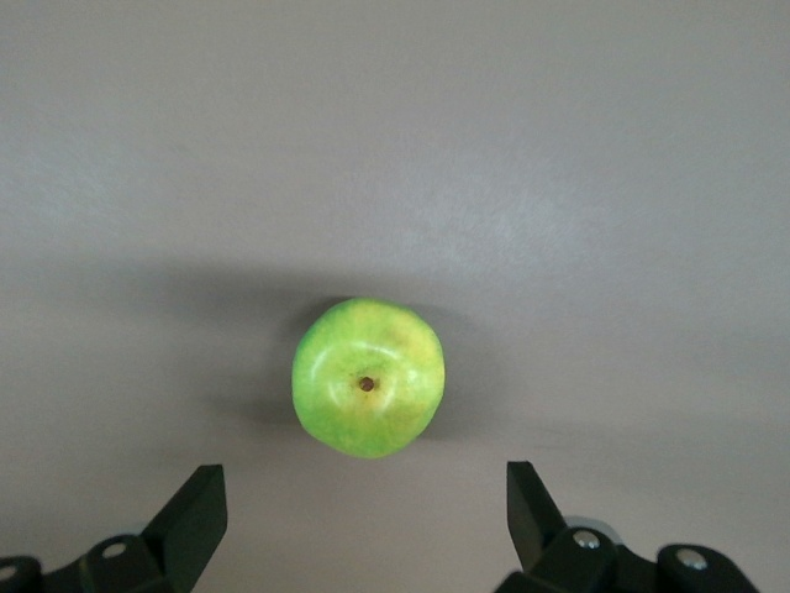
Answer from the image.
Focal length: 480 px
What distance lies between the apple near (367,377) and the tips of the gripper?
6.2 cm.
